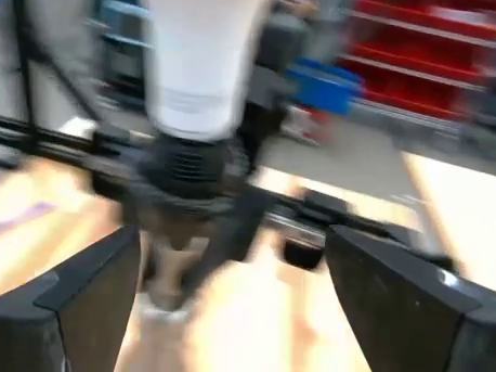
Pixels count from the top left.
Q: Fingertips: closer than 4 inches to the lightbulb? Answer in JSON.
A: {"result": true}
